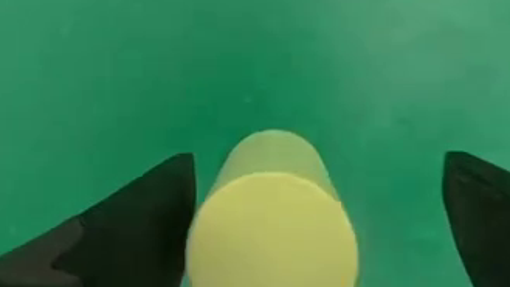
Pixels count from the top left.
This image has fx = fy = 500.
Determine whether the yellow cylinder block is within 7.6 cm of the end-effector fingertips.
yep
